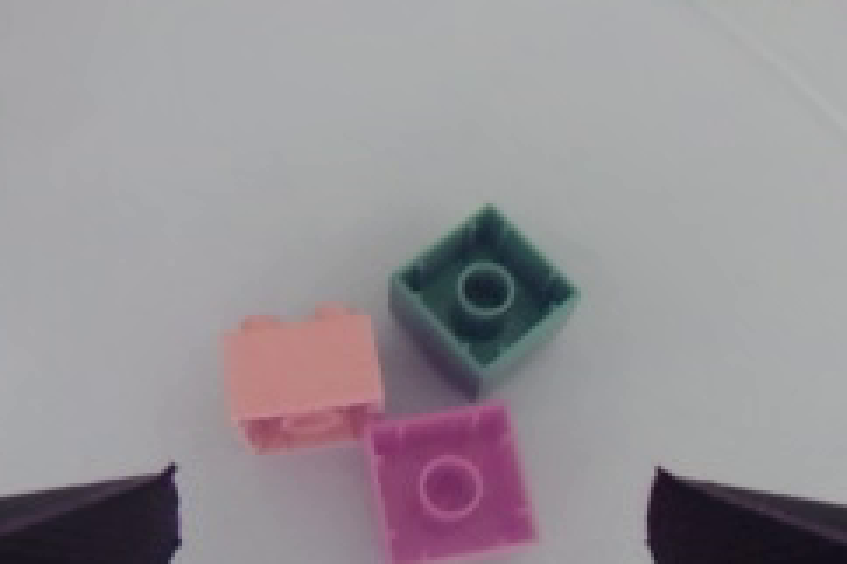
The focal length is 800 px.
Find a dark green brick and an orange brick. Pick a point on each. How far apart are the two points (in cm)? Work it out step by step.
Dark green brick: at (484, 299), depth: about 18.9 cm
Orange brick: at (299, 373), depth: about 16.0 cm
Offset across the image: about 4.2 cm
Depth offset = 18.9 - 16.0 = 2.9 cm
Total distance = sqrt(offset across the image^2 + depth offset^2) = sqrt(4.2^2 + 2.9^2) = 5.1 cm
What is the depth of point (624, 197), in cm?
21.9
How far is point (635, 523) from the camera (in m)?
0.179
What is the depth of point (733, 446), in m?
0.189
